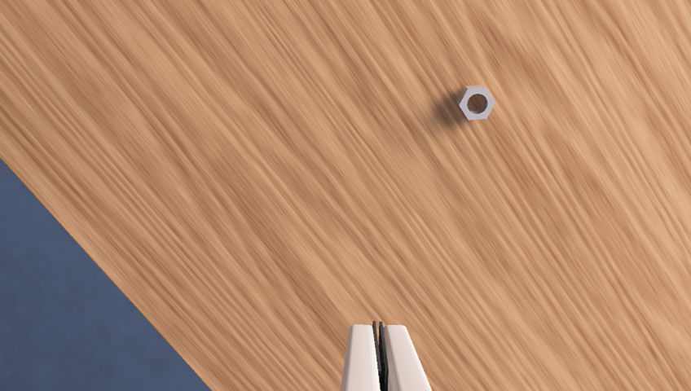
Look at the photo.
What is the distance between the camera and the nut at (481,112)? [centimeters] 41.0
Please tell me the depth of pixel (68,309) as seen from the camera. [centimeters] 129.8
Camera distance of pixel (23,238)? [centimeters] 125.0
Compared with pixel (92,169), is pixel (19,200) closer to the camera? no
